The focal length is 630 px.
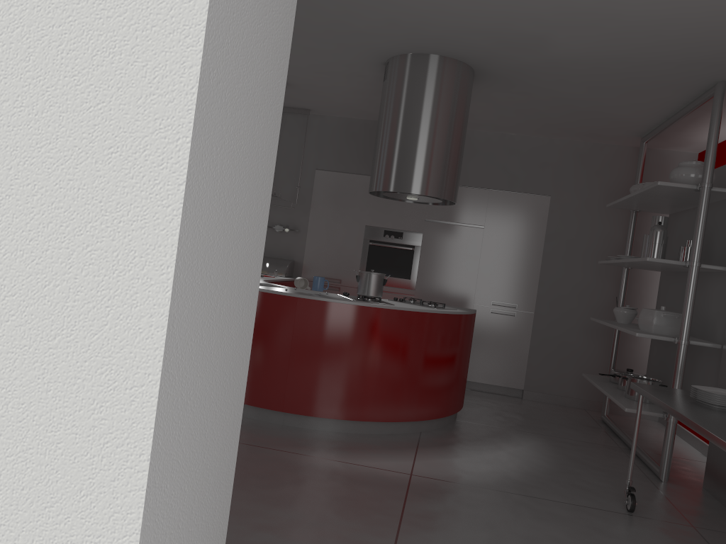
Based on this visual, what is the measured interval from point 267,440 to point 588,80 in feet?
10.6

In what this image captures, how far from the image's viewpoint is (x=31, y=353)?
27.3 inches

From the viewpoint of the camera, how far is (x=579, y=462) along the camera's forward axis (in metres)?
4.23

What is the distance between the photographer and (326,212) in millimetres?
6550

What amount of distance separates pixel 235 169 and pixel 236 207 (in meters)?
0.05

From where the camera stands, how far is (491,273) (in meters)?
6.30

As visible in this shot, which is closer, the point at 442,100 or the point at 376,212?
the point at 442,100

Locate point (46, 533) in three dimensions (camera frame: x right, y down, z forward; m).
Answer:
(-0.35, 0.29, 0.69)

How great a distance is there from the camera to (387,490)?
324 centimetres

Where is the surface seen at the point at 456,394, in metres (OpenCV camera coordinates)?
(0.71, 0.92, 4.75)

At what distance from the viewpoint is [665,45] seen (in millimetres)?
3576

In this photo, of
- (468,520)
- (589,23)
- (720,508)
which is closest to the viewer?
(468,520)

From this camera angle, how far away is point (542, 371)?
20.4ft

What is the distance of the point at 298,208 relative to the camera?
6592mm

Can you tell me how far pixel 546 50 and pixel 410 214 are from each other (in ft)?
8.92

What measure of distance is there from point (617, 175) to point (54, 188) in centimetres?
618

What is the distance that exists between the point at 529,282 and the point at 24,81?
592cm

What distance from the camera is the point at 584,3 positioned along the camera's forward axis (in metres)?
3.18

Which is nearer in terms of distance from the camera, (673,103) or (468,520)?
(468,520)

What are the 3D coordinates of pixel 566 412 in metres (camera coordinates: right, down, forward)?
(1.90, 1.31, 5.87)

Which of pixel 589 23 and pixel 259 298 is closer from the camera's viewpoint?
pixel 589 23

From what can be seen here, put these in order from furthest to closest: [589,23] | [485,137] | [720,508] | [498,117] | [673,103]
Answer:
[485,137], [498,117], [673,103], [720,508], [589,23]

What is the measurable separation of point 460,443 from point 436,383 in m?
0.44
